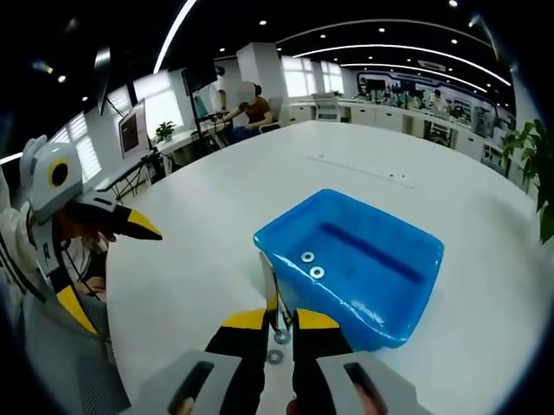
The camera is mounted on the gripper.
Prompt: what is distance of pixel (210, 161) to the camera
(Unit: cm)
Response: ~61.5 centimeters

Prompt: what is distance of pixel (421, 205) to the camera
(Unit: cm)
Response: ~25.5 centimeters

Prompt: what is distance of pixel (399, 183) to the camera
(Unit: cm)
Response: ~31.7 centimeters

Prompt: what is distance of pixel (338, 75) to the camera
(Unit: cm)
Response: ~423.8 centimeters

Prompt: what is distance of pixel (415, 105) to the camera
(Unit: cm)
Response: ~274.8 centimeters

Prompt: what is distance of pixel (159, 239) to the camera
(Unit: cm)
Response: ~18.4 centimeters

